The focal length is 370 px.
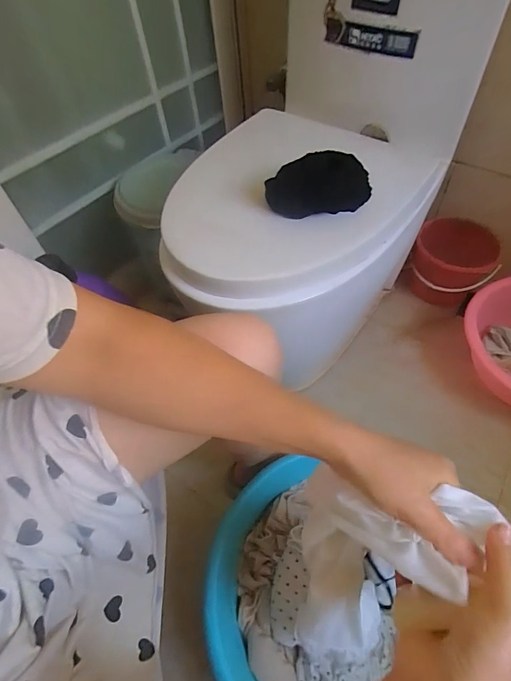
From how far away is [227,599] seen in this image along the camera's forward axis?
55.4 centimetres

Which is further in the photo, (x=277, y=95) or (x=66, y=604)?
(x=277, y=95)

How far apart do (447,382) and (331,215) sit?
1.812 feet

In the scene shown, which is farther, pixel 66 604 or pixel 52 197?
pixel 52 197

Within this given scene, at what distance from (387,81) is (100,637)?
97.1 centimetres

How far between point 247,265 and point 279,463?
1.087 ft

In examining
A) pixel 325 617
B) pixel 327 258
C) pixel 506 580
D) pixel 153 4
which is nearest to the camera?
pixel 506 580

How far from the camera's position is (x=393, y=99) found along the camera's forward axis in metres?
0.734

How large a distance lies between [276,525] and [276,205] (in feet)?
1.700

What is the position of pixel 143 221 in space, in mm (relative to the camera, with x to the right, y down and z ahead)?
(-230, -249, 805)

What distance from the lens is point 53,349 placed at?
25.6 cm

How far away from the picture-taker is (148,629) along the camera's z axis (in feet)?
1.453

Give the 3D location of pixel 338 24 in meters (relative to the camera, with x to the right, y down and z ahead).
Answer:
(0.145, -0.543, 0.638)

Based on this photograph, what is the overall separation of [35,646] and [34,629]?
13 mm

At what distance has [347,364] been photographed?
3.042 ft

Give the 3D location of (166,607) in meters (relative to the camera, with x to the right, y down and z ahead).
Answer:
(-0.154, 0.475, 0.665)

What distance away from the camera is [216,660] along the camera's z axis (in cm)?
48.8

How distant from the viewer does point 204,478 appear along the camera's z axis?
2.544 ft

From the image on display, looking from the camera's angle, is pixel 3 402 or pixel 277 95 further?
pixel 277 95

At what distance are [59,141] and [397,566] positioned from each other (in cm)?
85.6

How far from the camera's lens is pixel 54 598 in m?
0.393

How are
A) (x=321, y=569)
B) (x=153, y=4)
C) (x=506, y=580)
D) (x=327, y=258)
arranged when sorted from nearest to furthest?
1. (x=506, y=580)
2. (x=321, y=569)
3. (x=327, y=258)
4. (x=153, y=4)

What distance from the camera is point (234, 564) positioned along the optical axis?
591 mm
